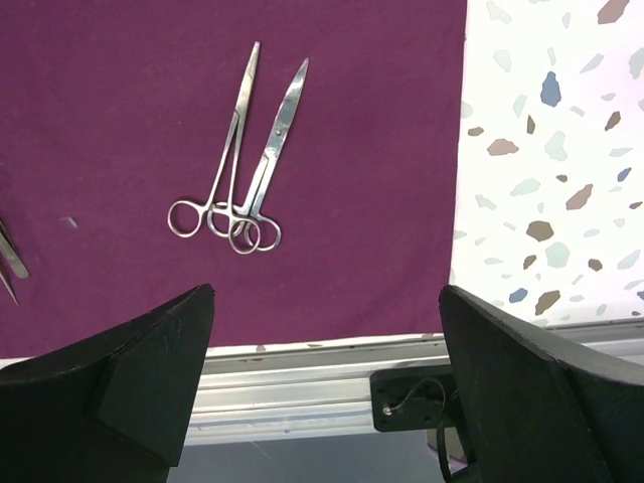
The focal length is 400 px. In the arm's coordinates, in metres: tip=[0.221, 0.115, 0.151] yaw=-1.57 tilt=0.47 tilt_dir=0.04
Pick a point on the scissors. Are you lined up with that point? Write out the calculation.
Scissors: at (252, 206)
Going straight down, the gripper lands at: (332, 193)
Error right in the image ≈ -0.057 m
Error up in the image ≈ -0.010 m
Image right, in the arm's axes = (cos(yaw), sin(yaw)) = (cos(-1.57), sin(-1.57)) = (0.001, -1.000)
Image up, in the arm's axes = (-sin(yaw), cos(yaw)) = (1.000, 0.001)
Move = error right × image right + error up × image up = -0.057 × (0.001, -1.000) + (-0.010) × (1.000, 0.001) = (-0.010, 0.057) m
Goal = tip + move = (0.221, 0.115) + (-0.010, 0.057) = (0.211, 0.172) m
Distance to move = √((-0.010)² + 0.057²) = 0.058 m
Lined up (within 0.02 m)? 0.058 ≥ 0.02, so no
